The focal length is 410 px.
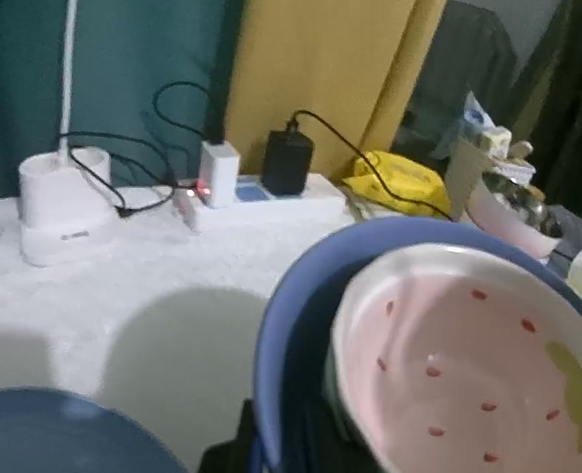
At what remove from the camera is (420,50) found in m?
0.441

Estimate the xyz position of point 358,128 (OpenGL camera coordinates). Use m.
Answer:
(0.086, 0.140, -0.504)

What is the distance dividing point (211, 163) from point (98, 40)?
0.172m

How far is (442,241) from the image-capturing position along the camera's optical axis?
18.3 cm

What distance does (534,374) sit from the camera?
6.02 inches

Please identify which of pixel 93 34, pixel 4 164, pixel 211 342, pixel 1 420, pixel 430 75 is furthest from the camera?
pixel 430 75

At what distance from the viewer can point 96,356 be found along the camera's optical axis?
25.2cm

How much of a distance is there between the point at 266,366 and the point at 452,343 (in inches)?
4.02

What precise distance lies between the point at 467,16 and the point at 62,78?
1123 mm

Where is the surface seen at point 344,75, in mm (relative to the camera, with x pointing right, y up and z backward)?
(61, 189, -443)

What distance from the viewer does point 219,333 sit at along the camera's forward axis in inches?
11.81

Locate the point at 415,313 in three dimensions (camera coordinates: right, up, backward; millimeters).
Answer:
(54, -32, -169)

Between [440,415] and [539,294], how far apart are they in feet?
0.234

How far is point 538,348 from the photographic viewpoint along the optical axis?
15.5 centimetres

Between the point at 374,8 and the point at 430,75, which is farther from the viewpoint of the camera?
the point at 430,75

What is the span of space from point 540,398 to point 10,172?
503 millimetres

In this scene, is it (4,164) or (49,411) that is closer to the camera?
(49,411)

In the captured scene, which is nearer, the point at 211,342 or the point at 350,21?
the point at 211,342

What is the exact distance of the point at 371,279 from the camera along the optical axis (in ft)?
0.486

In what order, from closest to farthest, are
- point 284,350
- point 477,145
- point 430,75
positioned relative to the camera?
point 284,350 < point 477,145 < point 430,75

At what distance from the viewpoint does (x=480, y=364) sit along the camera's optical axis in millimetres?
169

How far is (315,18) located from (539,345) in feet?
1.216

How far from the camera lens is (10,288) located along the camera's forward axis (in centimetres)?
28.2
